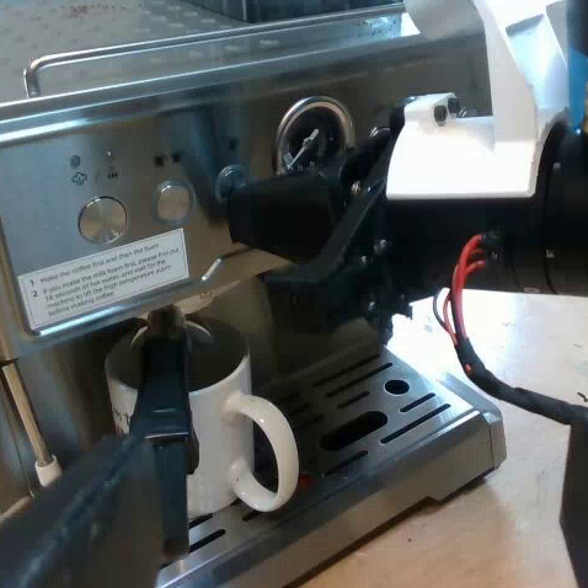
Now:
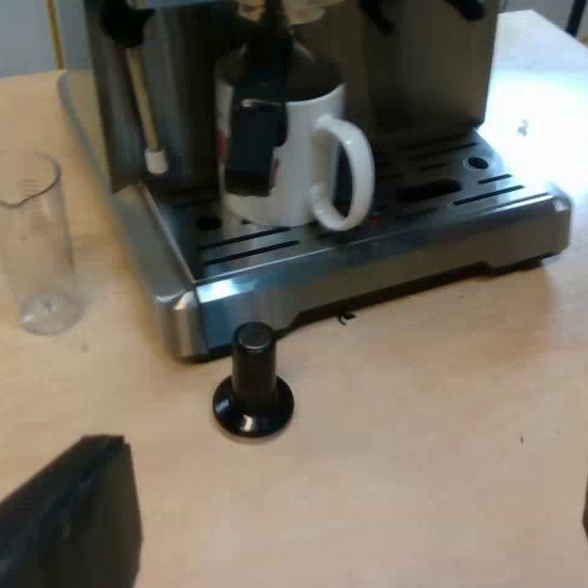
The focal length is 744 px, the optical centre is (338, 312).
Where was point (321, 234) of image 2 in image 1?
[249, 513]
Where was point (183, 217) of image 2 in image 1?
hidden
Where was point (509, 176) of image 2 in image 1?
[433, 395]
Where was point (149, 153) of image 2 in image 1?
[39, 466]
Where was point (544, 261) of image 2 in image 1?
[486, 477]
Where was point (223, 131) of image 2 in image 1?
[122, 428]
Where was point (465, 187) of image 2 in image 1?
[390, 418]
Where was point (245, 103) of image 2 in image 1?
[147, 439]
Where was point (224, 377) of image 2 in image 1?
out of view
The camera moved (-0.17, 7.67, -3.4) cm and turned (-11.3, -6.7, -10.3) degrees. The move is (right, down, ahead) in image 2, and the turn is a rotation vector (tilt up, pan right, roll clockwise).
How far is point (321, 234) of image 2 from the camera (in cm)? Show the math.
Match in image 1: (249, 513)
Lens distortion: small
Corrected for the turn = (249, 513) rotated by (11.3, 6.7, 10.3) degrees = (317, 351)
Parallax in y = 351 - 234 = 117 px
Pixels from centre = 351 - 312 = 39 px
Depth = (focal length · move down - pixels from centre · move ahead) / parallax = (744 · 7.67 - 39 · (-3.4)) / 117 = (5706.48 - (-132.6)) / 117 = 5839.08 / 117 = 49.9 cm
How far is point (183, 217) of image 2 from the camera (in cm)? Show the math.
Match in image 1: hidden, so can't triangulate
Depth by eye ≈ 50.0 cm
